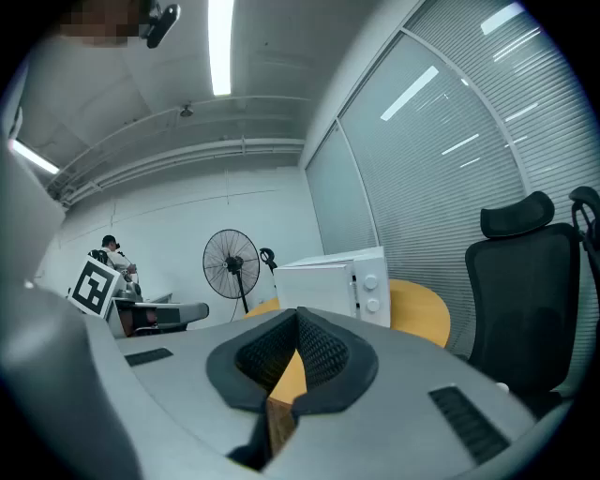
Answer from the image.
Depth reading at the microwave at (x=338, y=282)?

38 centimeters

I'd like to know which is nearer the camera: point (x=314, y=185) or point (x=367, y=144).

Point (x=367, y=144)

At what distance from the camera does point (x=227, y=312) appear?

187 centimeters

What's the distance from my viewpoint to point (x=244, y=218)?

215 centimeters

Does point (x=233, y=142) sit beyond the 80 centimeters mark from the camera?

Yes

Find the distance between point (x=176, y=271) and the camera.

175 centimeters

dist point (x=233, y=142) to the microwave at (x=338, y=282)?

226 centimeters

